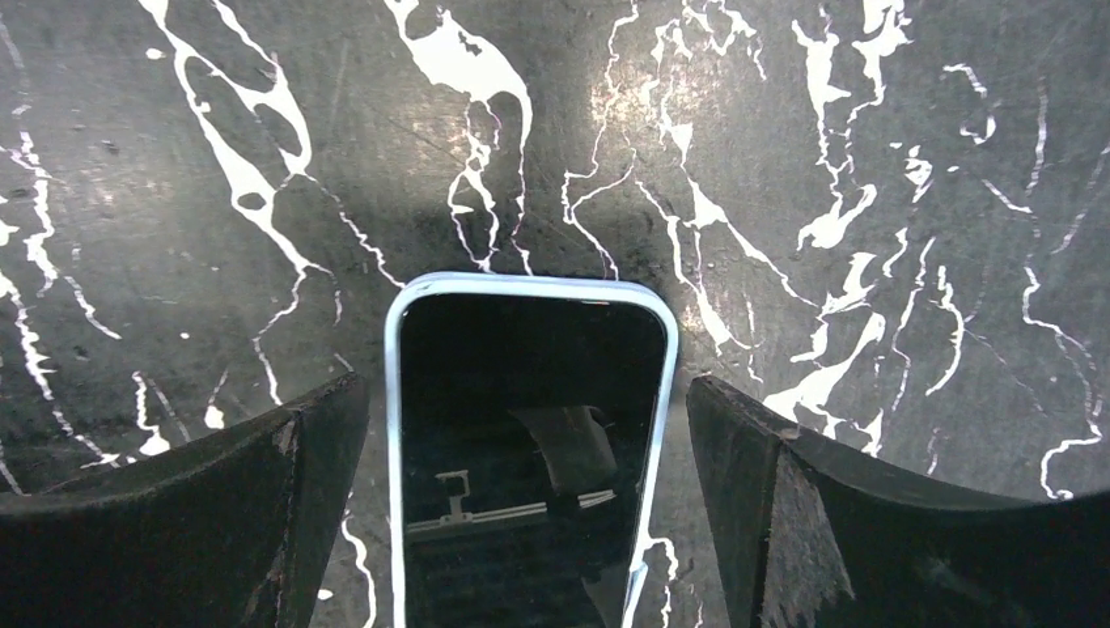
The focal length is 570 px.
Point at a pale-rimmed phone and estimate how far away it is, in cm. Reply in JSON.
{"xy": [529, 359], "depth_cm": 14.9}
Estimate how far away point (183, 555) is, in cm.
7.5
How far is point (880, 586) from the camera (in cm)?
6.3
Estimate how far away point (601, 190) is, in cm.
14.6
